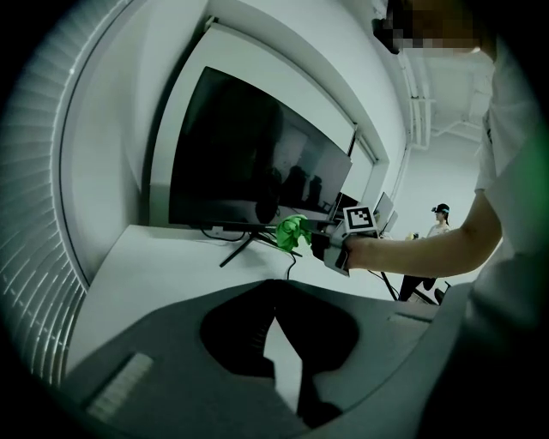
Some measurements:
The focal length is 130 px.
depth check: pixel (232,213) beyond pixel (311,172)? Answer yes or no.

no

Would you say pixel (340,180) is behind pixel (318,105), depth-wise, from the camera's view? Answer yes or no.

no

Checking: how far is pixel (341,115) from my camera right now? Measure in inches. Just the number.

31.4

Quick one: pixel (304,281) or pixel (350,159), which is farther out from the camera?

pixel (350,159)

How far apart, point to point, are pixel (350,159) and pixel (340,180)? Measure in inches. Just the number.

4.2

